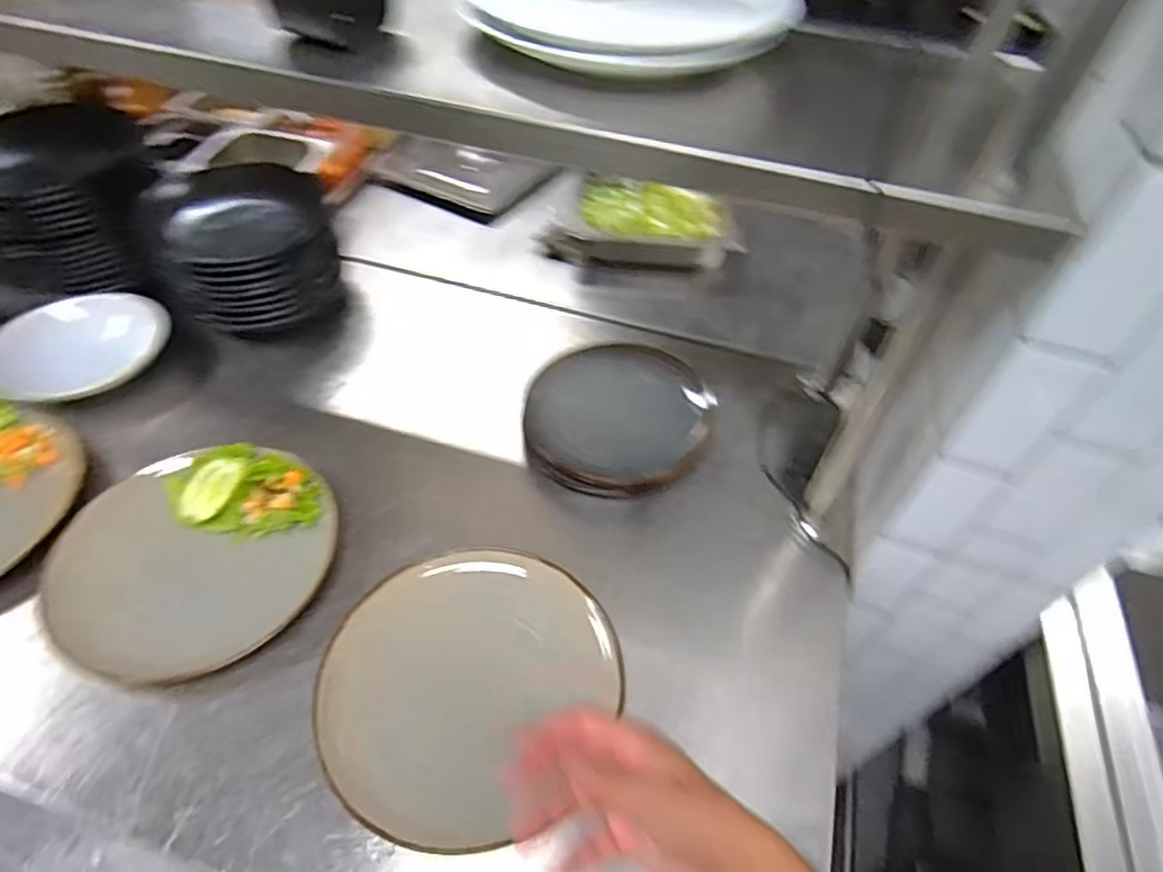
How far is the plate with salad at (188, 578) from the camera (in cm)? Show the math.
Edges: (43, 564), (332, 564)
True span ≈ 28.9 cm
Span in the image = 332 − 43 = 289 px
Focal length ≈ 640 px
Depth = focal length × true span / span in the image = 640 × 28.9 / 289 = 64.0 cm
